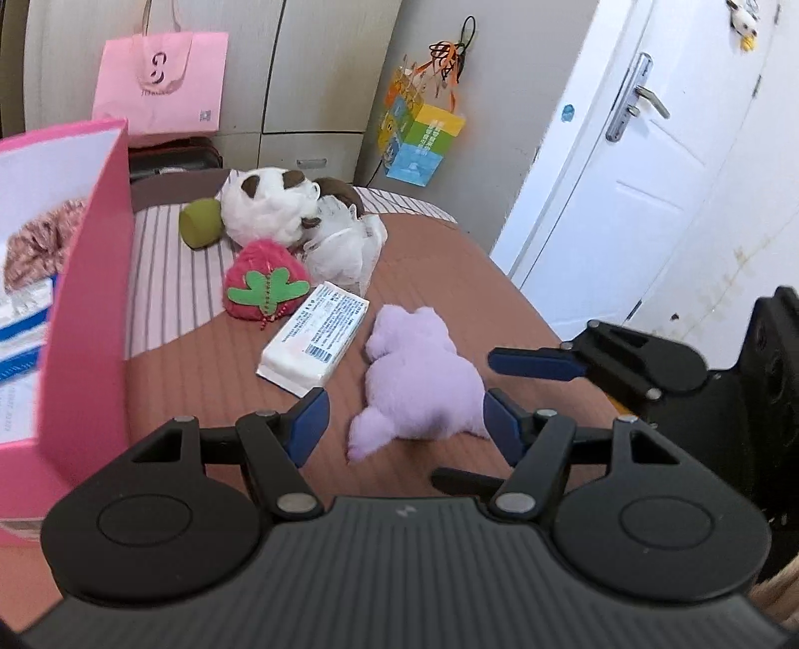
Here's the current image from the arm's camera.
Which way the pink tote moves to reach the white tissue pack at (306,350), left or right in the image: right.
In this photo, the way the pink tote must go, left or right, to reach the purple plush toy is right.
the depth move for the pink tote to reach the white tissue pack, relative to the camera, is closer
Along the image's vertical axis, the pink tote is displaced from the white tissue pack in this direction: up.
Camera depth of the purple plush toy relative to the pink tote: closer.
